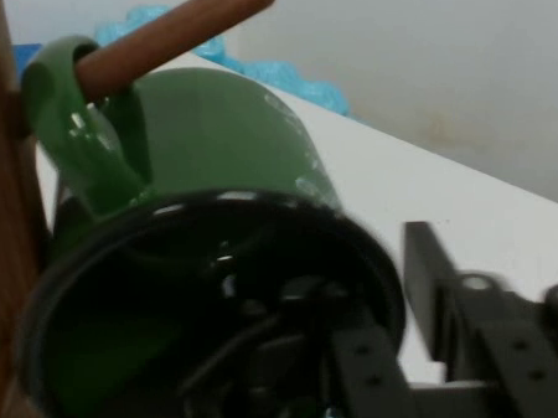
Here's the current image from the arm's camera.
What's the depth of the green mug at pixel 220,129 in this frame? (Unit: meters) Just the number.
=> 0.178
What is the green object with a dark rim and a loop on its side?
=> A mug.
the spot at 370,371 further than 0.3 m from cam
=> No
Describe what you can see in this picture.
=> A green mug with a dark rim fills much of the left side, with a brown rod passing through its handle. Dark gripper parts are blurred at the lower right. Behind them are a white surface, a pale wall and some crinkled light blue material.
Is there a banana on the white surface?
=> No, there is no banana in view.
